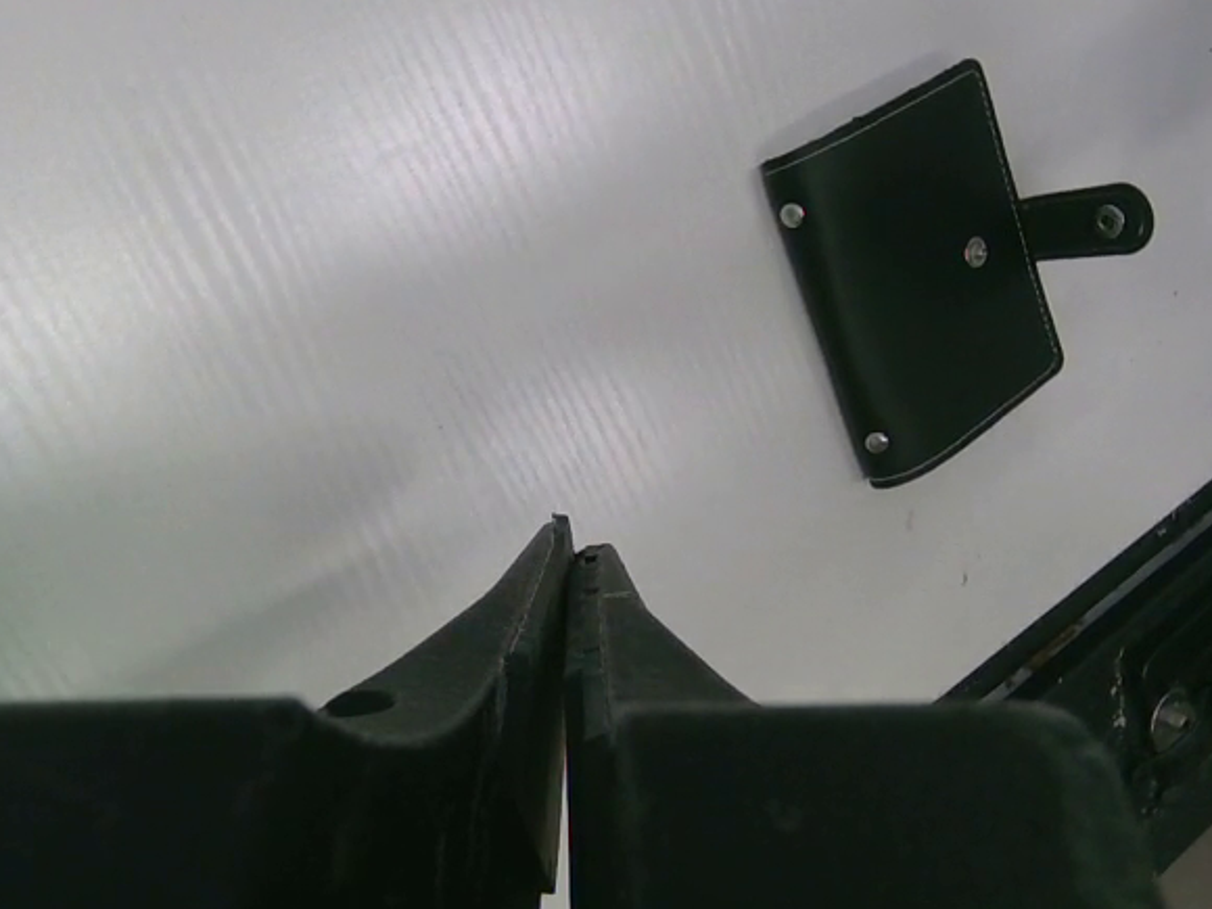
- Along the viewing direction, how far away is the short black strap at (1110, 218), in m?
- About 0.238 meters from the camera.
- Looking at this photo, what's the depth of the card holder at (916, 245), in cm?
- Looks like 23.8 centimeters.
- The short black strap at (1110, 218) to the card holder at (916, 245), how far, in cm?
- Approximately 5.9 centimeters.
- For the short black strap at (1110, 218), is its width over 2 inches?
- no
